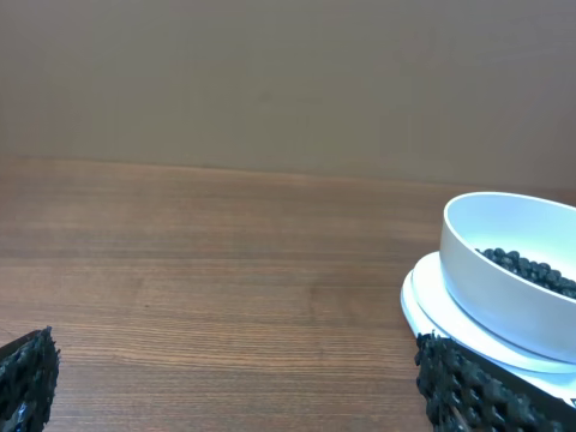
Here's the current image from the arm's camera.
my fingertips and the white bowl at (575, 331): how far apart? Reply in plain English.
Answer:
From the fingertips, the distance to the white bowl at (575, 331) comes to 25.5 cm.
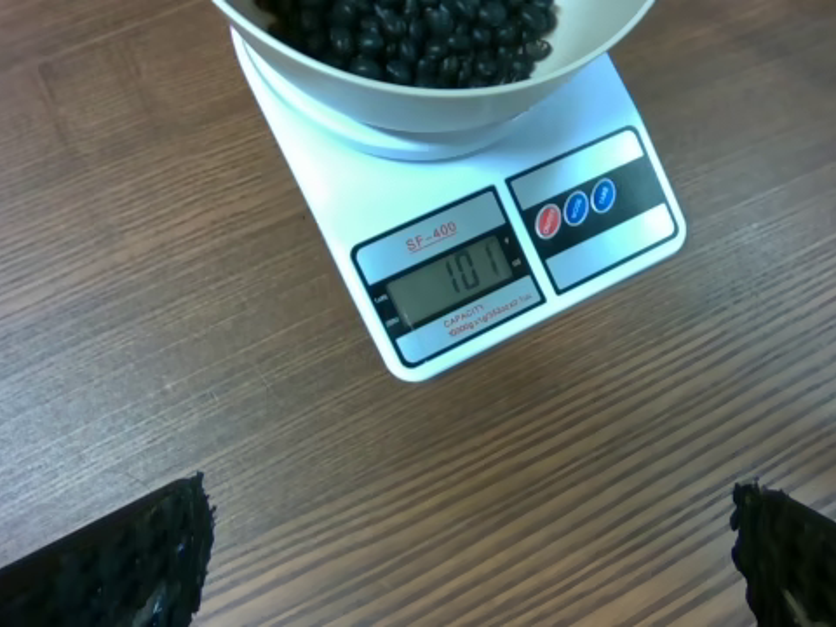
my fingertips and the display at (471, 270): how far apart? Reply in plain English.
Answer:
From the fingertips, the distance to the display at (471, 270) comes to 15.6 cm.
